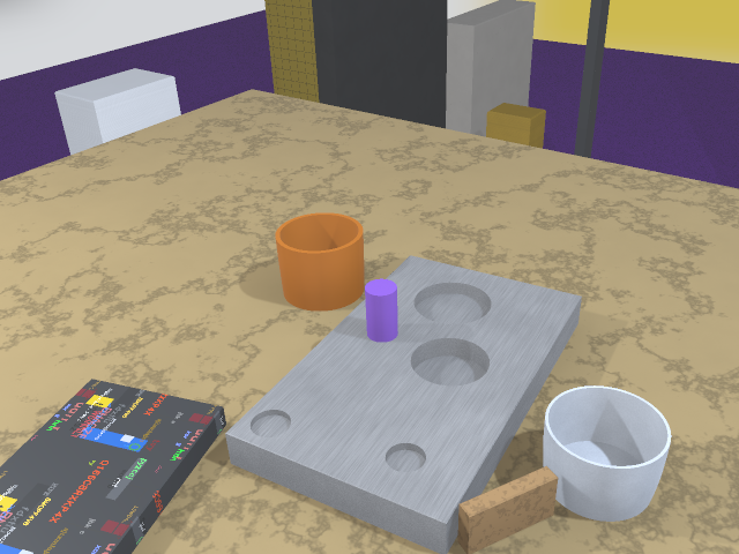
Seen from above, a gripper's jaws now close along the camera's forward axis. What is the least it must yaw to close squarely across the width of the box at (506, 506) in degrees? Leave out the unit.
27
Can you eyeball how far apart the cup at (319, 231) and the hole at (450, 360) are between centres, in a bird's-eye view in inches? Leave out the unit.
5.9
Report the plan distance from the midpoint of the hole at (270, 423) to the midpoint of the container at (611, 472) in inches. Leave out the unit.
6.9
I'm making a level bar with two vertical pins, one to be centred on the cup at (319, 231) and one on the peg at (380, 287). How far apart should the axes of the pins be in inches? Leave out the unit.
4.0
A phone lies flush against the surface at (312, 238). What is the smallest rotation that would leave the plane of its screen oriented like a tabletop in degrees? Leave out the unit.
89
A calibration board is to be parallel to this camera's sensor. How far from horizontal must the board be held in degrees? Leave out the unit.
59
